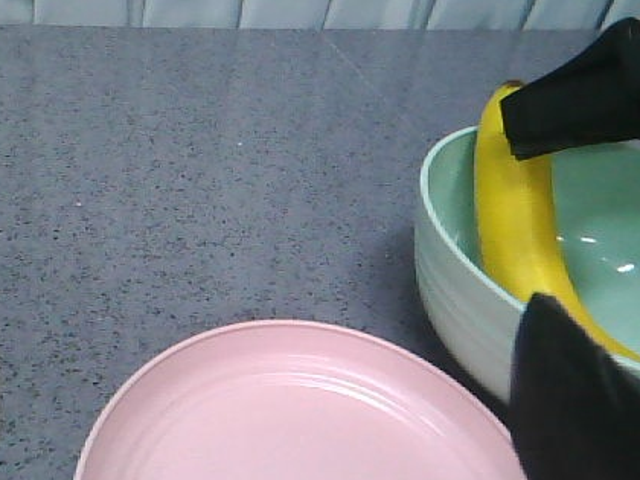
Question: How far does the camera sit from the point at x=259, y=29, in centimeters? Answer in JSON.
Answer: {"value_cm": 71.8}

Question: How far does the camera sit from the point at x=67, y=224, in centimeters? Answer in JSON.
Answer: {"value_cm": 43.3}

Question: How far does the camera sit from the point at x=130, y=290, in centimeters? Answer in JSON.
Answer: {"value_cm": 40.2}

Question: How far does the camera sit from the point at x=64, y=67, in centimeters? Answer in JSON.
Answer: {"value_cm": 57.7}

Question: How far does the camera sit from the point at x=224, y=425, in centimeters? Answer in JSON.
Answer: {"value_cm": 34.1}

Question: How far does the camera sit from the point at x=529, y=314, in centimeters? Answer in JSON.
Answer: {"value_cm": 10.3}

